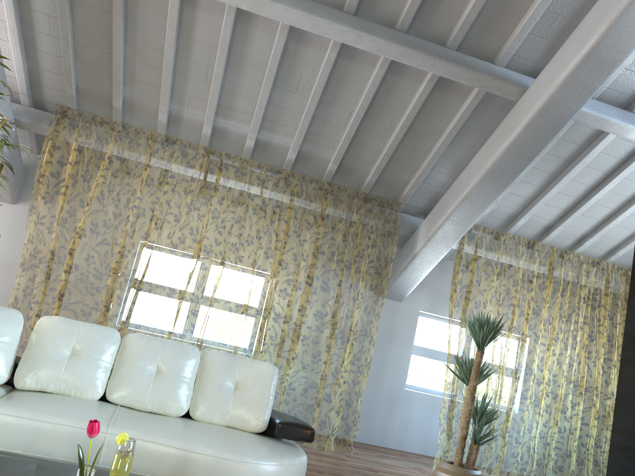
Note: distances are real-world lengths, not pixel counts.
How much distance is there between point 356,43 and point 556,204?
2.93 m

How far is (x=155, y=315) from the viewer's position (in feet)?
34.9

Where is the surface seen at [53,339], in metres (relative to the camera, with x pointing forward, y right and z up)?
(3.10, -1.49, -0.57)

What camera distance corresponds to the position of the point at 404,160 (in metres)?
5.43

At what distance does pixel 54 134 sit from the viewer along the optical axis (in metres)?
16.4

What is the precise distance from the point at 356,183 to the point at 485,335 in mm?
2101

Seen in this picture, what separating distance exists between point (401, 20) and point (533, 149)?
145 centimetres

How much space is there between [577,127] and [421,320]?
2888mm

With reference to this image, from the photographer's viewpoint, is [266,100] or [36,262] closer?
[266,100]

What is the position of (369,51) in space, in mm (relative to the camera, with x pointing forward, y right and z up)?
(4183, 394, 1417)

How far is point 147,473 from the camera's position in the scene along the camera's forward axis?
2663 mm

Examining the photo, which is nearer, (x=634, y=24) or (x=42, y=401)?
(x=42, y=401)

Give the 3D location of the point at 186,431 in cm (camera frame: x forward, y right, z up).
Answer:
(289, -69, -101)

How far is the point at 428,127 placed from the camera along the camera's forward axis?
5.06 meters

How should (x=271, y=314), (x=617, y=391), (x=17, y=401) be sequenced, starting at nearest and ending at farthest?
(x=17, y=401)
(x=617, y=391)
(x=271, y=314)

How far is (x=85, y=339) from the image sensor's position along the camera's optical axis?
10.4ft

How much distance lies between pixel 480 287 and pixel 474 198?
300 inches

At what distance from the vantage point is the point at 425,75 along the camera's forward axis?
4606 millimetres

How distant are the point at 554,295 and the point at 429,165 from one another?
8.49 meters

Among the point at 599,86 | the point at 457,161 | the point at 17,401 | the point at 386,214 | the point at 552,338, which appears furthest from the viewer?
the point at 552,338

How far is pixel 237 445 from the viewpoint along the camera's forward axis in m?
2.85

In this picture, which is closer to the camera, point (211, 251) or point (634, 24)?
point (634, 24)

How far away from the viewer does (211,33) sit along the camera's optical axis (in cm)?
449
